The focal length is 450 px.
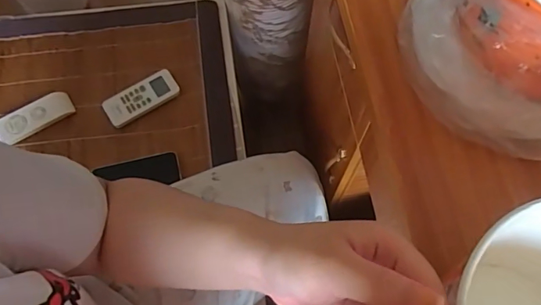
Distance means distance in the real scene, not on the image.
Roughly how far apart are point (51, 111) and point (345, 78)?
0.506 metres

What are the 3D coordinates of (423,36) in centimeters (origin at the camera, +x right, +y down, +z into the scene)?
(13.7, -10.4, 40.4)

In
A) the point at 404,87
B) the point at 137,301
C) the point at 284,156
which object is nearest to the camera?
the point at 404,87

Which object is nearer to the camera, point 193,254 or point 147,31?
point 193,254

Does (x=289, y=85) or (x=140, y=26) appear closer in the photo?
(x=140, y=26)

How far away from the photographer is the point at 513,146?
40.4cm

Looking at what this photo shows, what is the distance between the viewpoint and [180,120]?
789 millimetres

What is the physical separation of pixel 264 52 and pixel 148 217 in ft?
2.161

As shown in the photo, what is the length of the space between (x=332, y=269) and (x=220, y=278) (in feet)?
0.371

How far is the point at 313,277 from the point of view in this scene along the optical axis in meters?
0.246

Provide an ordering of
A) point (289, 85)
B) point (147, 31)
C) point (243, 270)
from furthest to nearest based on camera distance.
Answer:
point (289, 85) > point (147, 31) > point (243, 270)

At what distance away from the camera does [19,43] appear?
84.9 cm

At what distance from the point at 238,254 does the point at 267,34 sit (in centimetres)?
68.7

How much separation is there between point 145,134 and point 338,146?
1.101 feet

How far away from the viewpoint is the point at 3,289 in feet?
0.880

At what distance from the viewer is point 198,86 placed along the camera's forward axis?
806mm

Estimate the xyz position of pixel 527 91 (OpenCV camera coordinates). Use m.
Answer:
(0.209, -0.049, 0.366)

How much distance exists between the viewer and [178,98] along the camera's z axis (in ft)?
2.618

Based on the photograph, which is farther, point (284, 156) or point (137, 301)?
point (284, 156)

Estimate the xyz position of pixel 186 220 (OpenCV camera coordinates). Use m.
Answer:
(-0.063, 0.051, 0.336)

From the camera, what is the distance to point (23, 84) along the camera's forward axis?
823mm

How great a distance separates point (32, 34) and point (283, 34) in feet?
1.583

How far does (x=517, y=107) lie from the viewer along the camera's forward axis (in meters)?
0.375
